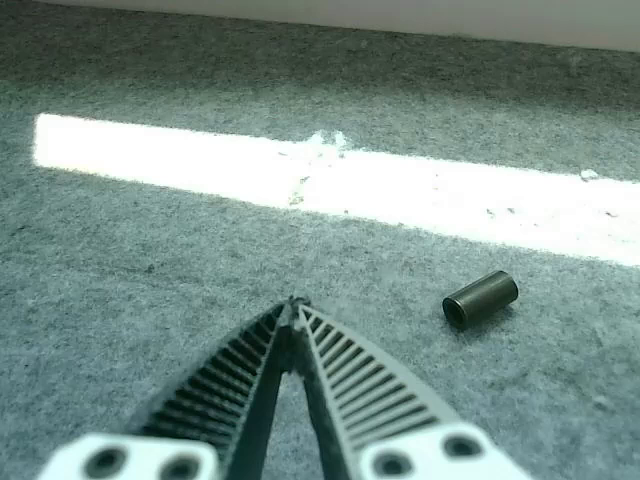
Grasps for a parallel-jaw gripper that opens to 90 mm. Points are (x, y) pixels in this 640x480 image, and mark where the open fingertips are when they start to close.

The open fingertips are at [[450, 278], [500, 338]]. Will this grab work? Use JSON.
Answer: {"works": true}

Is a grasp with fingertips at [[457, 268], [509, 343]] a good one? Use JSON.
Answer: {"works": true}

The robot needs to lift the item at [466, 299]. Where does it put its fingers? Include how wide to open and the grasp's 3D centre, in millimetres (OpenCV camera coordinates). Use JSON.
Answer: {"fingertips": [[452, 276], [506, 335]], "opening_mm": 40, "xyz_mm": [81, 33, 231]}

